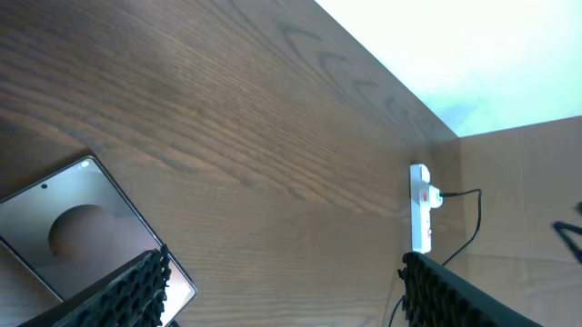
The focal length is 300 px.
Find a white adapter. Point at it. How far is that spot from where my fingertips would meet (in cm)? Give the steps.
Where the fingertips would meet: at (290, 268), depth ≈ 9.5 cm
White adapter: at (425, 193), depth ≈ 67.2 cm
Ahead = object depth - fingertip depth = 67.2 - 9.5 = 57.7 cm
Right of the fingertips ≈ 30.1 cm
Down from the fingertips ≈ 3.4 cm
Distance = sqrt(ahead^2 + right^2 + down^2) = sqrt(57.7^2 + 30.1^2 + 3.4^2) = 65.2 cm
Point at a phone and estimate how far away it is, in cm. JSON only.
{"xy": [75, 231], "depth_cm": 22.7}
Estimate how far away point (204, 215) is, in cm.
31.7
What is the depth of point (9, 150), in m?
0.213
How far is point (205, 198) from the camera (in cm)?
32.1
